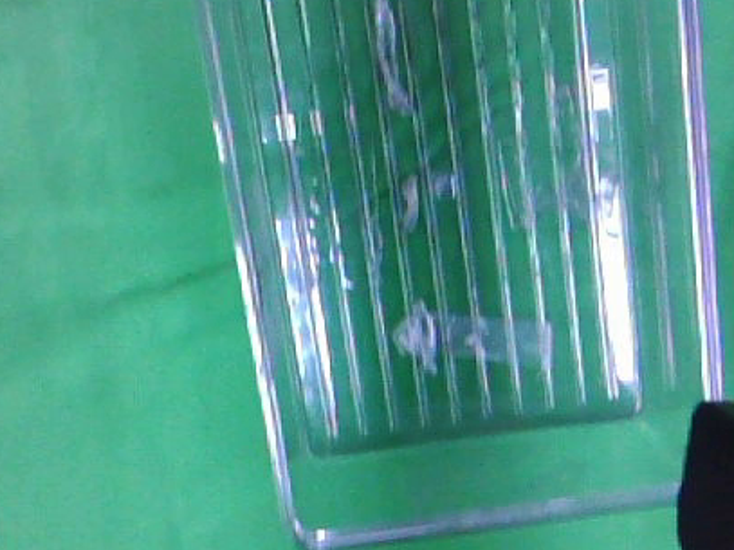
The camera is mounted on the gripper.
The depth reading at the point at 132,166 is 0.291 meters.
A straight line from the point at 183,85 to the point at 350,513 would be 0.162 meters long.
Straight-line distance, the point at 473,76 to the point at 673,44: 0.063 meters.
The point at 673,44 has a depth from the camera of 0.285 meters.
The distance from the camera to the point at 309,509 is 0.324 meters.
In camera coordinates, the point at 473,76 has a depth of 0.291 meters.
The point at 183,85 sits 0.286 meters from the camera.
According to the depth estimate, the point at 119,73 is 0.284 meters from the camera.
